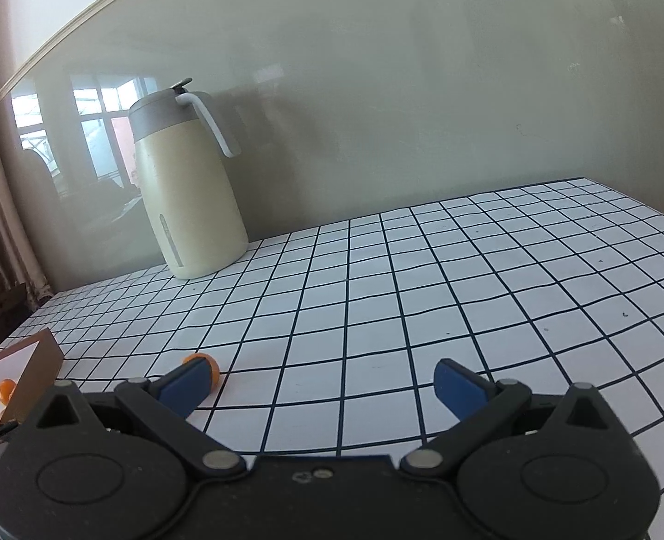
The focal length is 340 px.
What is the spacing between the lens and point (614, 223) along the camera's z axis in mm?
305

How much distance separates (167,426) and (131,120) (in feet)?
1.58

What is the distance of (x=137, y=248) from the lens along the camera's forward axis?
0.61 m

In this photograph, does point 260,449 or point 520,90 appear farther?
point 520,90

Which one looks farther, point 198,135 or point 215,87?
point 215,87

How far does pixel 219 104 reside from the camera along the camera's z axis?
495mm

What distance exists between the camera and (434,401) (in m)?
0.19

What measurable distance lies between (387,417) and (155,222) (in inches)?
16.14

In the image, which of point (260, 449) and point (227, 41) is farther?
point (227, 41)

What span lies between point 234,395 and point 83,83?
66.7 centimetres

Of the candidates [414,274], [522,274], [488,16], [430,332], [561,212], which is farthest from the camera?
[488,16]

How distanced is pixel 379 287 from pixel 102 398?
27.5cm

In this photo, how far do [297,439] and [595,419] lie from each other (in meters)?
0.17

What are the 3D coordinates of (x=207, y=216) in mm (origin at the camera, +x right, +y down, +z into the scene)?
(-168, -73, 446)

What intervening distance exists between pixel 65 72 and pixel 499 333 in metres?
0.84

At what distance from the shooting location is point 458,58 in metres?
0.44

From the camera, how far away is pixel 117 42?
44.3cm

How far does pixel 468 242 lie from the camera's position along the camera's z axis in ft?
1.19

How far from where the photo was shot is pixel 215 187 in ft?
1.47

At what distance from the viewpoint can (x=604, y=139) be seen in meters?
0.45

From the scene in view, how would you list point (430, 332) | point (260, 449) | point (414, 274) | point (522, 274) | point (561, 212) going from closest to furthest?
point (260, 449) < point (430, 332) < point (522, 274) < point (414, 274) < point (561, 212)

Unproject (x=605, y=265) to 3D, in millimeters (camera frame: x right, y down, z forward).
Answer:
(253, -6, 247)

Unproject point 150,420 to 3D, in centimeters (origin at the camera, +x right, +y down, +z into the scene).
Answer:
(-4.1, 3.3, 6.5)
